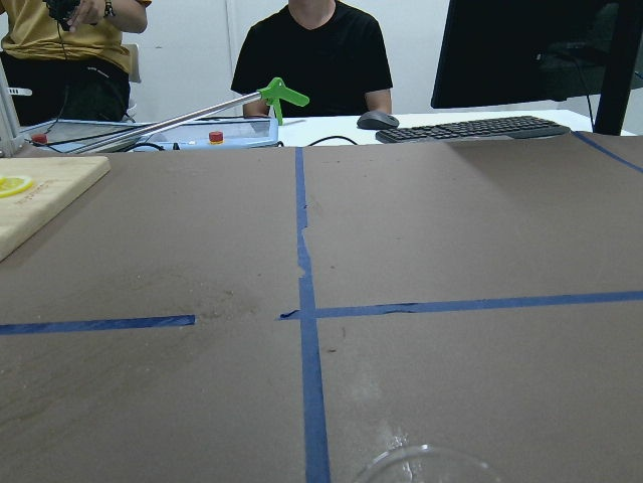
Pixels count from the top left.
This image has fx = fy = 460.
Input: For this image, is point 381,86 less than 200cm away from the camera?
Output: yes
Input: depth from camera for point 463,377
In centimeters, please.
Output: 24.6cm
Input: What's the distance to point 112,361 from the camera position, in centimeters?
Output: 26.0cm
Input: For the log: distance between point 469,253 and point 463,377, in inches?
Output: 5.7in
